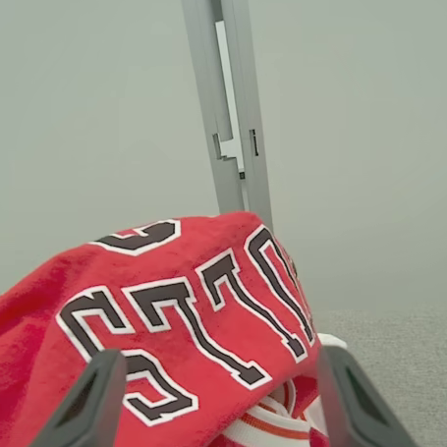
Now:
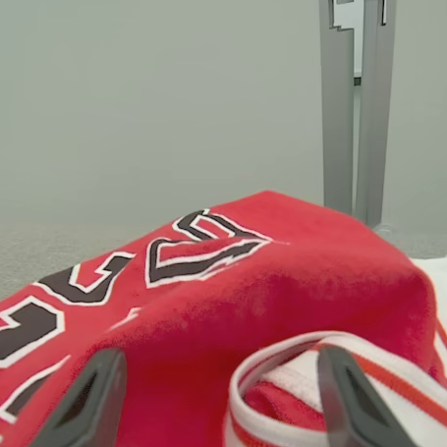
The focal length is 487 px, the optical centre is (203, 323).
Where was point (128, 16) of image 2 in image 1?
[56, 155]
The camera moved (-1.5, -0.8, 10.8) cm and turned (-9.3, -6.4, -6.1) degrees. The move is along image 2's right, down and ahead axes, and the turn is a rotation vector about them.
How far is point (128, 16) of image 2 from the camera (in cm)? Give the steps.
Same point in image 1: (56, 155)
Lens distortion: too large to triangulate
Depth by eye: about 61.5 cm
